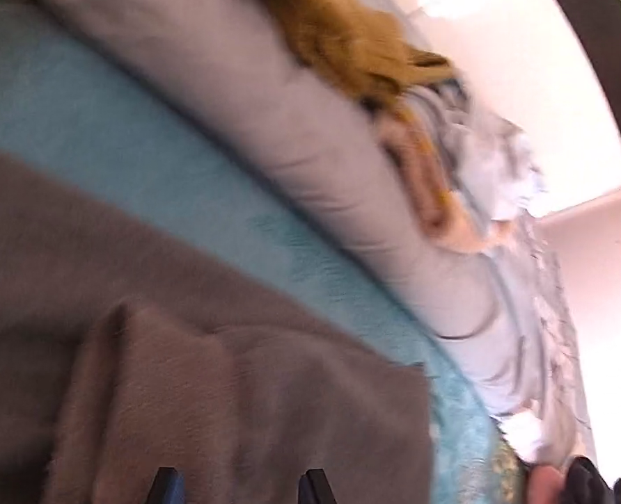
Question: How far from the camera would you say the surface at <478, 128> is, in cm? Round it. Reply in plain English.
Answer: The camera is 39 cm from the surface at <478, 128>.

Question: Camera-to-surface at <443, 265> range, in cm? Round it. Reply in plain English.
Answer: 38 cm from the camera.

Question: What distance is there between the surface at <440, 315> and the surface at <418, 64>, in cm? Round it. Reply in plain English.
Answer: They're about 25 cm apart.

